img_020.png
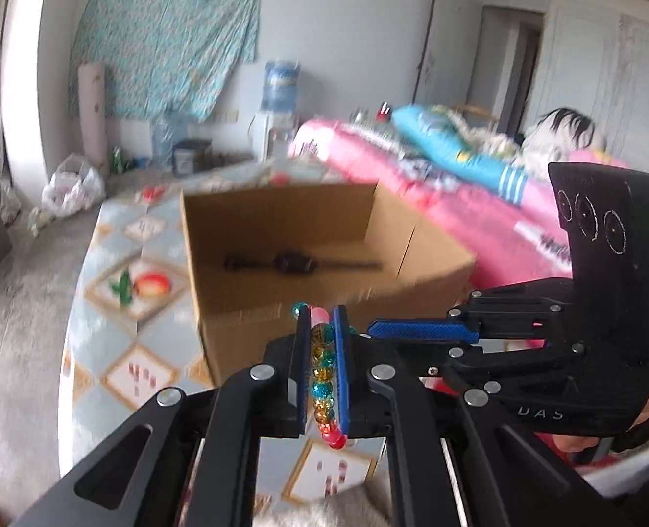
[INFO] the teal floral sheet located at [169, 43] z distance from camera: 1.392 m
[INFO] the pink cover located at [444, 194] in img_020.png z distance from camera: 0.677 m
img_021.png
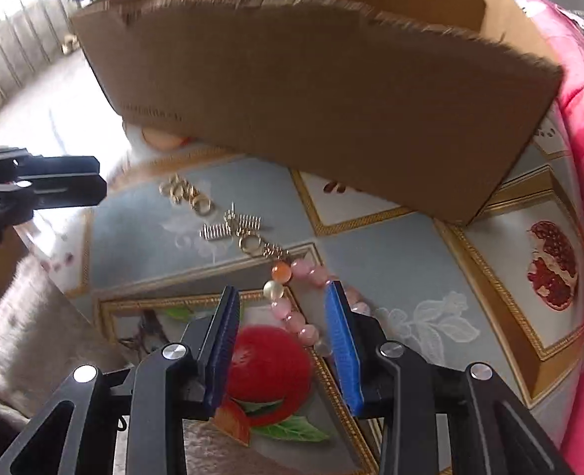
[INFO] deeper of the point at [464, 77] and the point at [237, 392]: the point at [237, 392]
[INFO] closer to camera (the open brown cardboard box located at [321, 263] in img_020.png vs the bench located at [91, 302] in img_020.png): the bench
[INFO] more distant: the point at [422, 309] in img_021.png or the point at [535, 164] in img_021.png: the point at [535, 164] in img_021.png
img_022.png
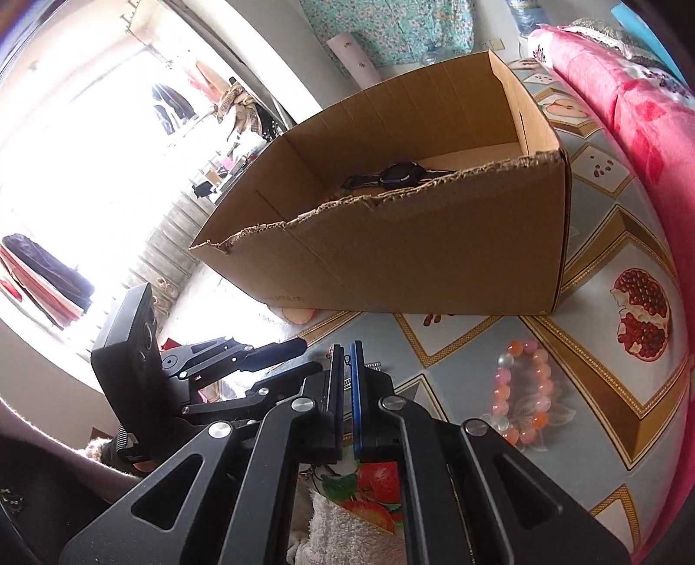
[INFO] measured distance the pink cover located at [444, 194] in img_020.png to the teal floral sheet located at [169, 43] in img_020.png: 1.974 m
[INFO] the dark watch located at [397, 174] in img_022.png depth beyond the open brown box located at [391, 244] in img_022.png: 0.152 m
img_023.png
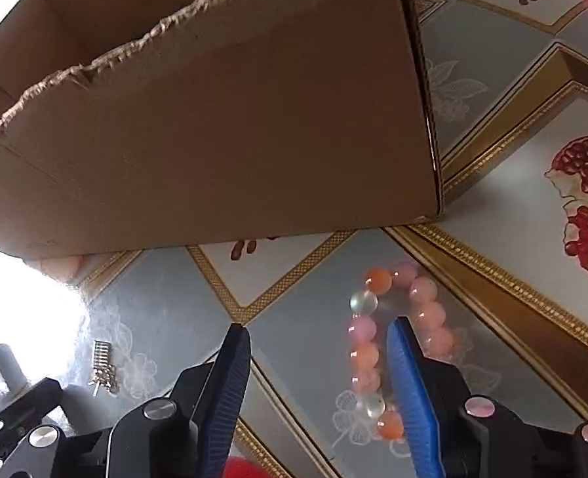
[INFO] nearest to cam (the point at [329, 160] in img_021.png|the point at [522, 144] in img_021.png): the point at [522, 144] in img_021.png
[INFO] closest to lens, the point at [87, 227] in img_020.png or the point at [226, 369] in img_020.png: the point at [226, 369] in img_020.png
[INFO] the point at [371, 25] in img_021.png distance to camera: 0.090 m
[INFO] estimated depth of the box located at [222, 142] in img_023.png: 0.112 m
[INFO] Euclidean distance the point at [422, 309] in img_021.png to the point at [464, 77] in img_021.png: 0.108 m
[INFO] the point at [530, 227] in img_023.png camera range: 0.128 m
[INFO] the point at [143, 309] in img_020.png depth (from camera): 0.320 m
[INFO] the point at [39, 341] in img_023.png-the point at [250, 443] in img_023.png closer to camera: the point at [250, 443] in img_023.png
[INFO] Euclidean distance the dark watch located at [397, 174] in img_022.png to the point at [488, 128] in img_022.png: 0.121 m
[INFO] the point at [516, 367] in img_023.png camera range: 0.112 m
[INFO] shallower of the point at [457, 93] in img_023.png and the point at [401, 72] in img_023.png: the point at [401, 72] in img_023.png
